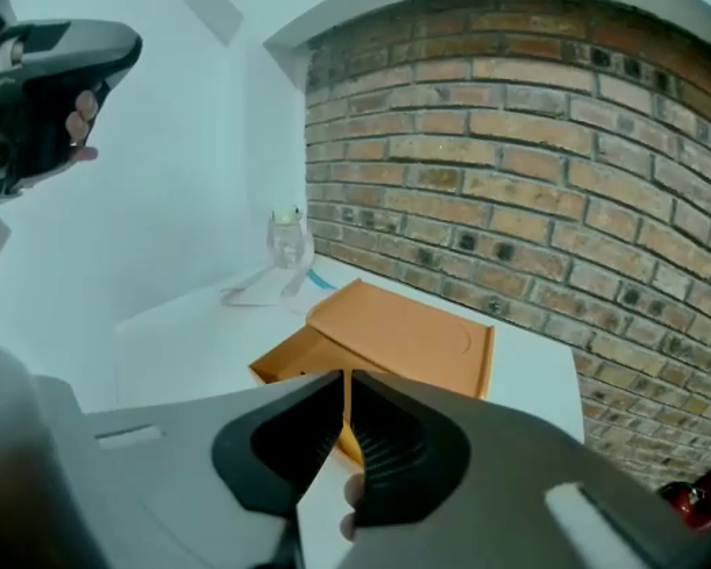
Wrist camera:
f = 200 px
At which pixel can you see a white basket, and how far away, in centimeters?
not in this picture
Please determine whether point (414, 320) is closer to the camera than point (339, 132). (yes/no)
yes
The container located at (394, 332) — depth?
27.7 cm
